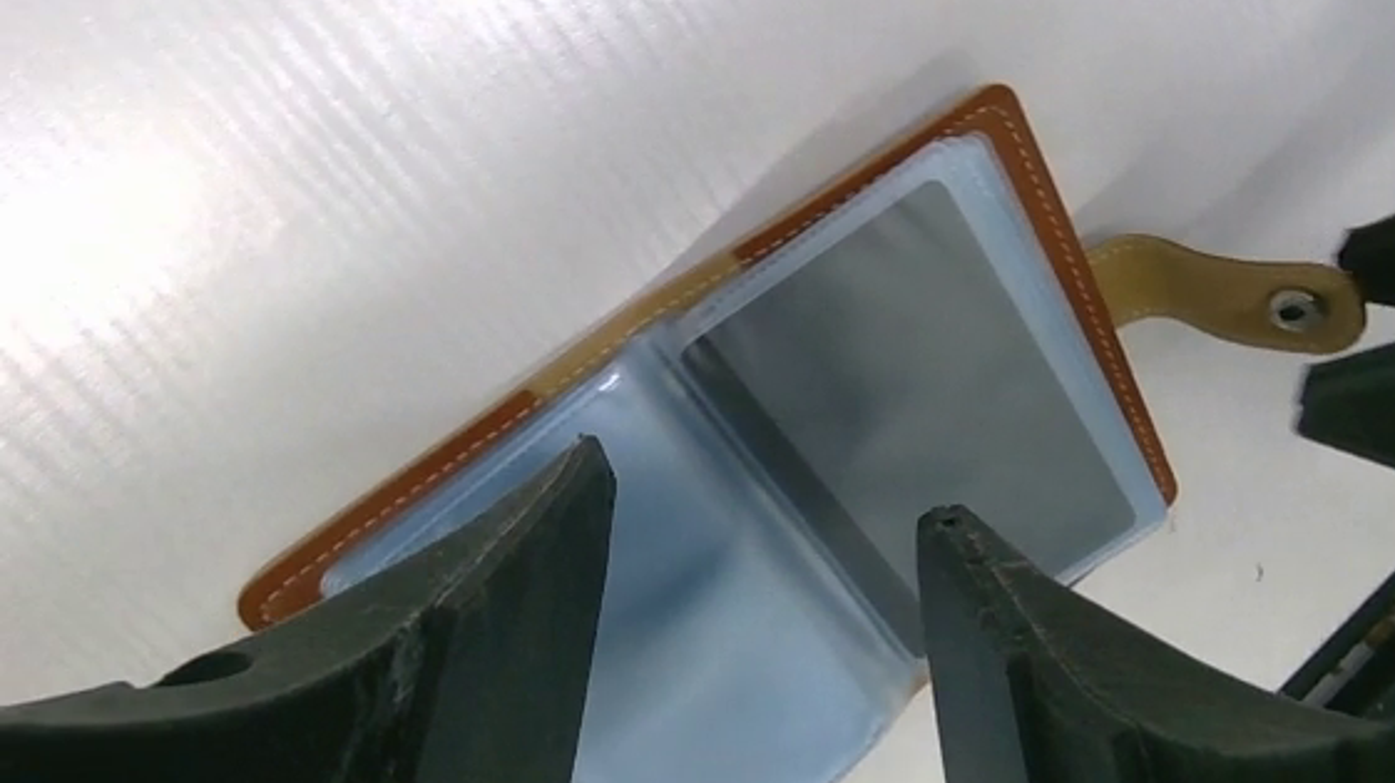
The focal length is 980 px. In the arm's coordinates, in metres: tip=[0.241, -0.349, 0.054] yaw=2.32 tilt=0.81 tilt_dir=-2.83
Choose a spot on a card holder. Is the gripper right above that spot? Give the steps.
Card holder: pixel (898, 354)
Where the gripper would land: (712, 493)
Offset right in the image ≈ 0.032 m
Offset up in the image ≈ 0.024 m
Image right, in the arm's axes = (cos(yaw), sin(yaw)) = (cos(2.32), sin(2.32)) = (-0.681, 0.732)
Image up, in the arm's axes = (-sin(yaw), cos(yaw)) = (-0.732, -0.681)
Move = offset right × image right + offset up × image up = 0.032 × (-0.681, 0.732) + 0.024 × (-0.732, -0.681) = (-0.039, 0.007) m
New position = tip + move = (0.241, -0.349) + (-0.039, 0.007) = (0.202, -0.342) m
Length of the move = √((-0.039)² + 0.007²) = 0.040 m
Lined up (within 0.02 m)? 0.040 ≥ 0.02, so no
